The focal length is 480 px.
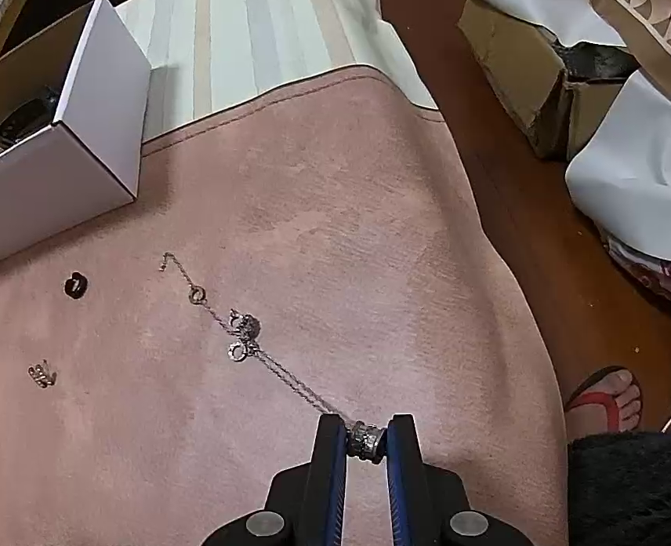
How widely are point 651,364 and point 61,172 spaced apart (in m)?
0.657

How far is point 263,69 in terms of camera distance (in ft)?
0.873

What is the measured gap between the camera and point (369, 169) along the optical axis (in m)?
0.218

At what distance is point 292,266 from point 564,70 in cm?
50.9

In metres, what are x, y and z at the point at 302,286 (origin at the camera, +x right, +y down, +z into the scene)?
(-0.014, 0.006, 0.201)

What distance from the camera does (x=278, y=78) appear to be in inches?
10.20

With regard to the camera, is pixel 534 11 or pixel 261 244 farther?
pixel 534 11

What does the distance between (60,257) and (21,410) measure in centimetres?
8.8

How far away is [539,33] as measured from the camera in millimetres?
553

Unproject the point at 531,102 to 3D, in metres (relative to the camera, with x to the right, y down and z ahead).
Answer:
(0.266, -0.241, 0.603)

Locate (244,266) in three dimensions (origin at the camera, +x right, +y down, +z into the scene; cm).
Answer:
(-4.0, -0.3, 21.1)

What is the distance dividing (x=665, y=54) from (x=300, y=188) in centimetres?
50.8

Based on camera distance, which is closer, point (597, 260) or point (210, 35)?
point (210, 35)

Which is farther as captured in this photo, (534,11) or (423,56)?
(423,56)

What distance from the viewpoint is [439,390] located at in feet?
0.558

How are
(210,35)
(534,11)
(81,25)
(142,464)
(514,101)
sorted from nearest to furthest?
(142,464), (81,25), (210,35), (534,11), (514,101)

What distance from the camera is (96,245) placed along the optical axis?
0.241 meters

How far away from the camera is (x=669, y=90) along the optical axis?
0.452 metres

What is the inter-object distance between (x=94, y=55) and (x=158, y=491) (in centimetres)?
21.8

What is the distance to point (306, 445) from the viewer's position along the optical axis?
173mm

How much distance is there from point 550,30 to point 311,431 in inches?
24.24

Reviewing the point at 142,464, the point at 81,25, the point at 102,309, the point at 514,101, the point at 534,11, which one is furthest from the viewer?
the point at 514,101

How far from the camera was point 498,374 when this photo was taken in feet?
0.568
